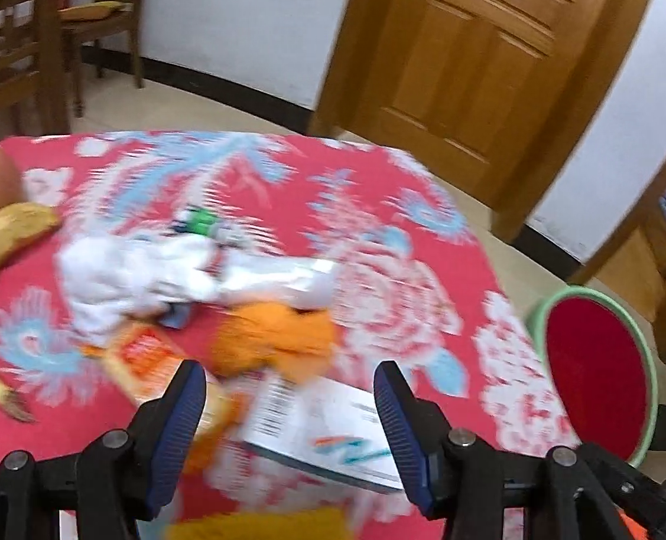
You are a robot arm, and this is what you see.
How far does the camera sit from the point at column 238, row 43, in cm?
131.0 cm
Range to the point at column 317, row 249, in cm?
27.9 cm
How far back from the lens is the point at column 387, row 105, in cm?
148.6 cm
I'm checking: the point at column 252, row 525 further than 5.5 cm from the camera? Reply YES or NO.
YES
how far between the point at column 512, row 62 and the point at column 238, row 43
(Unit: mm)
1140 mm
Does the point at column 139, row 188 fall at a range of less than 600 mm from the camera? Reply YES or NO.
YES
